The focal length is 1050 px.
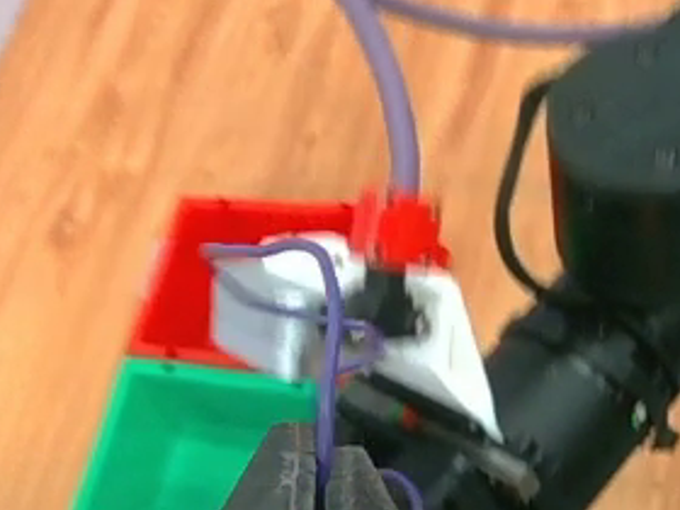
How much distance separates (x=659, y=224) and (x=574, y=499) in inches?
3.45

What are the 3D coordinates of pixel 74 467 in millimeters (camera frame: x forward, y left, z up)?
(729, 188, -150)

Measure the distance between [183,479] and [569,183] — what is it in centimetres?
47.5

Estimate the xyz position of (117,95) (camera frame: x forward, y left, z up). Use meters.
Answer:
(0.893, 0.188, 0.133)

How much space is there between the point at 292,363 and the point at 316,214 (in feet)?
1.34

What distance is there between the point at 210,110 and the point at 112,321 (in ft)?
0.63

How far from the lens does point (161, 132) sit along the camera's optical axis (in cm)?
86.0

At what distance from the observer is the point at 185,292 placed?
71.4cm

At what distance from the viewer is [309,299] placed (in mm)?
266

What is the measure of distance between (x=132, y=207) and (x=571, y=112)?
1.923 ft

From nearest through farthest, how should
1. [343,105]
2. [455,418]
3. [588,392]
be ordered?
[455,418] < [588,392] < [343,105]

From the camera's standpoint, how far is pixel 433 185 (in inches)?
29.79

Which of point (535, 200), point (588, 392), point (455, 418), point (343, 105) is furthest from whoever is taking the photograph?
point (343, 105)

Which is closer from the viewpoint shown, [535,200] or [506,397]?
[506,397]

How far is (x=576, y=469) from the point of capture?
312mm

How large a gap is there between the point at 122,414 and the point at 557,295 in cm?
38.6

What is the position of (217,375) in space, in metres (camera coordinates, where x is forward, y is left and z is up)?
(0.638, 0.075, -0.074)

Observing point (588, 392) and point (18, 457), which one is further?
point (18, 457)

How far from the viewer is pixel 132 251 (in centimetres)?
80.7

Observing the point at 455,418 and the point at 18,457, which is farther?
the point at 18,457

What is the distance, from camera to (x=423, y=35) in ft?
2.71

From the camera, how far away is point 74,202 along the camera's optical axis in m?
0.85

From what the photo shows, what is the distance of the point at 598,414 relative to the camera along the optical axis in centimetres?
31.7
